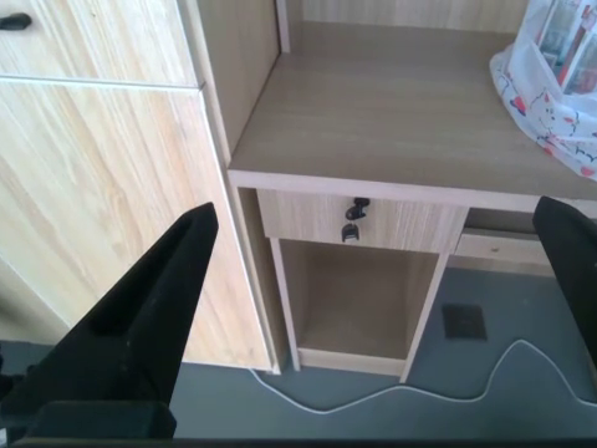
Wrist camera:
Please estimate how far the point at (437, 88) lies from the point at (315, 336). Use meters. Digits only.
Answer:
0.592
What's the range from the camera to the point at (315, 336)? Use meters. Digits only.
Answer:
0.931
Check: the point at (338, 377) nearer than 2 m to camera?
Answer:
yes
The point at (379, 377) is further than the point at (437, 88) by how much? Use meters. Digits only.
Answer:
0.354
